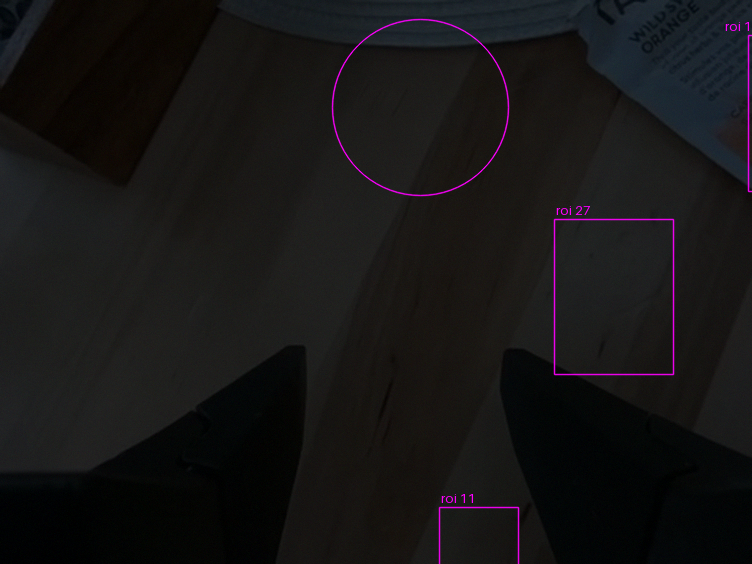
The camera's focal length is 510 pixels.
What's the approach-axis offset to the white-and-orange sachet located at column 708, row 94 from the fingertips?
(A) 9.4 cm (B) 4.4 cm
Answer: B
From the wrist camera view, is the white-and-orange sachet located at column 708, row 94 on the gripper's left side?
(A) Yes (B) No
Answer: B
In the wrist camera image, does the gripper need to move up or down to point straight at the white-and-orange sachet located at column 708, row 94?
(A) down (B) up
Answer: B
